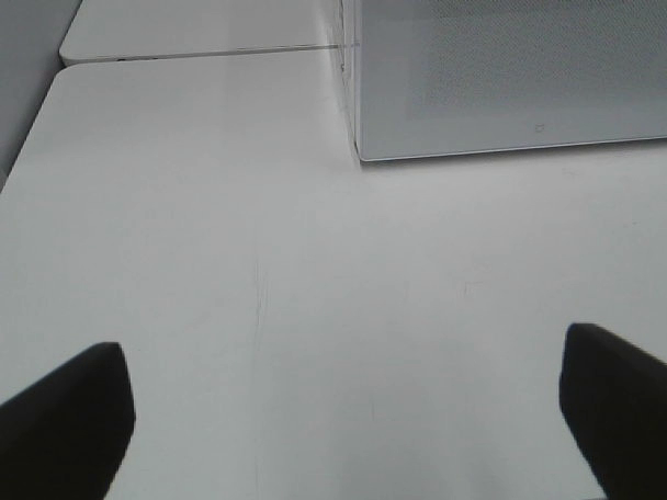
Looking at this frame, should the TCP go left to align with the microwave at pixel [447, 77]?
Nope
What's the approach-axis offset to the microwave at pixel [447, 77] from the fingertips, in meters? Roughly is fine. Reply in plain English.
The axial distance from the jaws to the microwave at pixel [447, 77] is 0.38 m.
